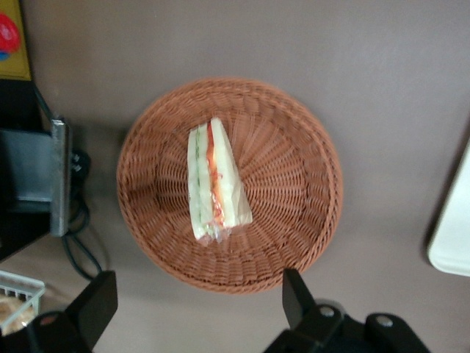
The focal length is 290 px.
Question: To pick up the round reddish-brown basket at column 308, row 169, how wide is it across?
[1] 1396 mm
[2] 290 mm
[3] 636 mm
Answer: 2

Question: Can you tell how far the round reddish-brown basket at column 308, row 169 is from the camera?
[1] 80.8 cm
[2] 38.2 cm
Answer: 2

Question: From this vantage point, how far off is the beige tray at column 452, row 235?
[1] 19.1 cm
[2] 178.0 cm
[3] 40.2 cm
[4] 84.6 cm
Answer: 3

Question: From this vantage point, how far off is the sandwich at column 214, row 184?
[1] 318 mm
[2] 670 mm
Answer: 1

